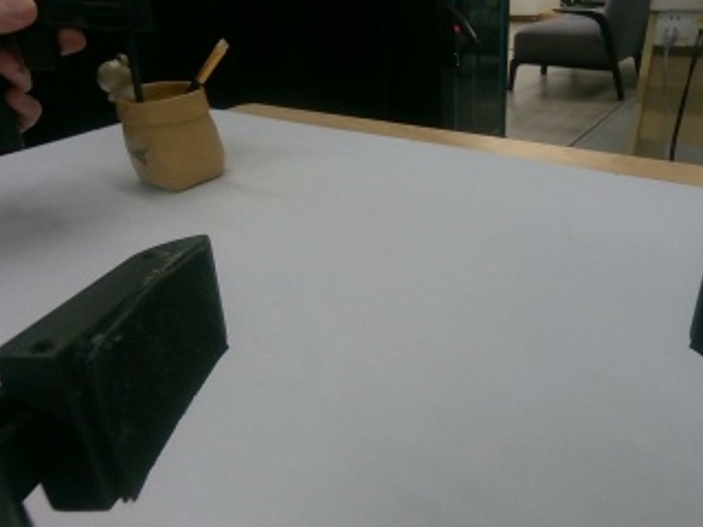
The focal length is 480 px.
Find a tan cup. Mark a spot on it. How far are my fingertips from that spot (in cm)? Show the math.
Where the fingertips would meet: at (461, 291), depth ≈ 11.2 cm
Tan cup: at (170, 128), depth ≈ 38.5 cm
Ahead = object depth − fingertip depth = 38.5 − 11.2 = 27.3 cm
Right of the fingertips ≈ -21.4 cm
Down from the fingertips ≈ -11.6 cm
Straight-line distance = √(ahead² + right² + down²) = √(27.3² + (-21.4)² + (-11.6)²) = 36.6 cm
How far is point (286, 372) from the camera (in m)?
0.222
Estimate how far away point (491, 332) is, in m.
0.236
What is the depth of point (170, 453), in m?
0.188
